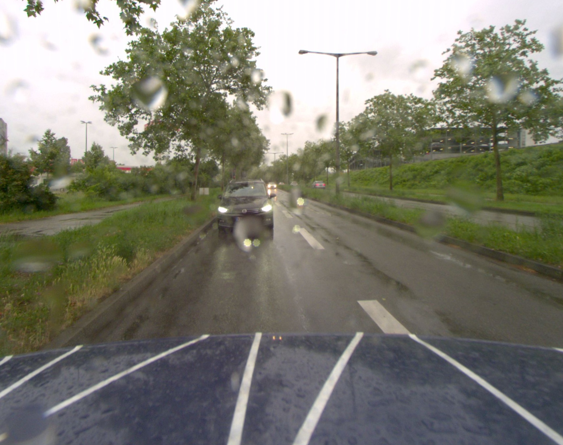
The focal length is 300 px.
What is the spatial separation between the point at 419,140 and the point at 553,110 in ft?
47.5

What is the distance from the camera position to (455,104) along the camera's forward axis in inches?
836

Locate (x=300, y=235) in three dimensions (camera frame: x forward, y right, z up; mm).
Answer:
(9363, 530, -367)

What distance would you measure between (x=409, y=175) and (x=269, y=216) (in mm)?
55770

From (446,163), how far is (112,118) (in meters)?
53.2

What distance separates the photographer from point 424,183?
48509 millimetres

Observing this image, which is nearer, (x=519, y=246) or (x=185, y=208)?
(x=519, y=246)

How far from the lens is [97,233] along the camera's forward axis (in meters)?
8.80

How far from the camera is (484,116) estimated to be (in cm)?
2009

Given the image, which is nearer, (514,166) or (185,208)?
(185,208)

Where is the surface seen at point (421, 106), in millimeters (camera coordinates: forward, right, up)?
(30896, 14306, 12009)

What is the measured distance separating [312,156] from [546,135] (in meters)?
59.2

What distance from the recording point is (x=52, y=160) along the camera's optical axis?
25.2 m

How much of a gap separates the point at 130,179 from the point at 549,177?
38931mm

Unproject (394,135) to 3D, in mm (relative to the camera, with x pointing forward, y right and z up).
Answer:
(29057, 10776, 8460)

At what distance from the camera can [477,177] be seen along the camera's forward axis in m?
40.3

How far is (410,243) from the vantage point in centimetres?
809

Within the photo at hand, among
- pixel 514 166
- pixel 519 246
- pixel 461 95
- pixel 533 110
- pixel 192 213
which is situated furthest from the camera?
pixel 514 166

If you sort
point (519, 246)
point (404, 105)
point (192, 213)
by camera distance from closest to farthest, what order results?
point (519, 246), point (192, 213), point (404, 105)

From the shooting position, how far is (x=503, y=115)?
18.2 metres

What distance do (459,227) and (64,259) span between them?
9911 millimetres

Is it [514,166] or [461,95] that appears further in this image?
[514,166]

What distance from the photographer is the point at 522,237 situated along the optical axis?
7.03 meters
